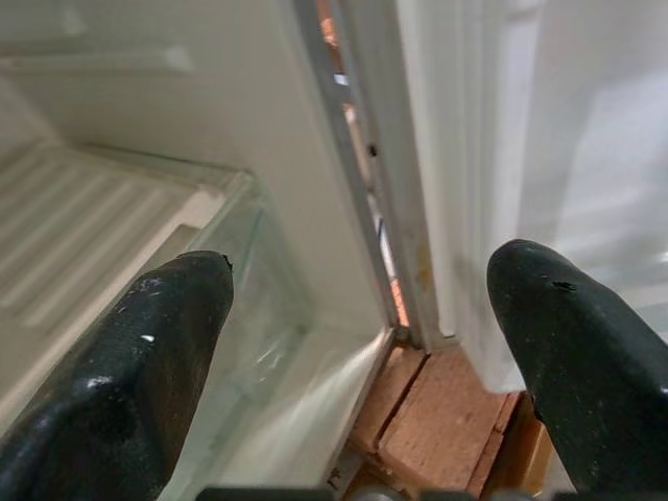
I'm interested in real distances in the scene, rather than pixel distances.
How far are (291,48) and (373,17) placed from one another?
0.160 ft

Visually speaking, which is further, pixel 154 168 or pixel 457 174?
pixel 154 168

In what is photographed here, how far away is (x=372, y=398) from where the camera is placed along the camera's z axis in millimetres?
498

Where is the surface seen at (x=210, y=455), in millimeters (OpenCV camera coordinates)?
(-123, 203, 418)

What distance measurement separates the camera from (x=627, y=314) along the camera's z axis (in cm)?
6.6

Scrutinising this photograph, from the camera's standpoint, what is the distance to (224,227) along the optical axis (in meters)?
0.341

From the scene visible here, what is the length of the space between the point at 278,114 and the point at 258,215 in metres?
0.110

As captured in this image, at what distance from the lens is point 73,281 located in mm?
300

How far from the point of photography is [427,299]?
406 mm

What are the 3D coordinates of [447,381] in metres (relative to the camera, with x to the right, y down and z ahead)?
(0.128, 0.152, 0.488)

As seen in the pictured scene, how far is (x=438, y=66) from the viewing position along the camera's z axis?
205 mm

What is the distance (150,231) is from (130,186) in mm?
67

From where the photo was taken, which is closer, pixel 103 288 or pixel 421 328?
pixel 103 288

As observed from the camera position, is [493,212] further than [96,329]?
Yes

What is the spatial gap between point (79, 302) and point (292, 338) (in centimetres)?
25.0

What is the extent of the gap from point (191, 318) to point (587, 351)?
6.6 centimetres

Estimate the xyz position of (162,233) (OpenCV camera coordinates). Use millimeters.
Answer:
(-125, -11, 306)

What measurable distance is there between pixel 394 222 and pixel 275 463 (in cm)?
27.9

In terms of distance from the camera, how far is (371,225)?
35.2 centimetres

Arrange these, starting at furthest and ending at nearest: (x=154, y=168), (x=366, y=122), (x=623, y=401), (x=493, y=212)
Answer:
(x=154, y=168) > (x=366, y=122) > (x=493, y=212) > (x=623, y=401)

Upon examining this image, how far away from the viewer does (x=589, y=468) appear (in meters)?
0.069

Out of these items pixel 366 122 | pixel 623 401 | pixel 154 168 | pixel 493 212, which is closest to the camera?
pixel 623 401

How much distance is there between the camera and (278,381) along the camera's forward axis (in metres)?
0.477
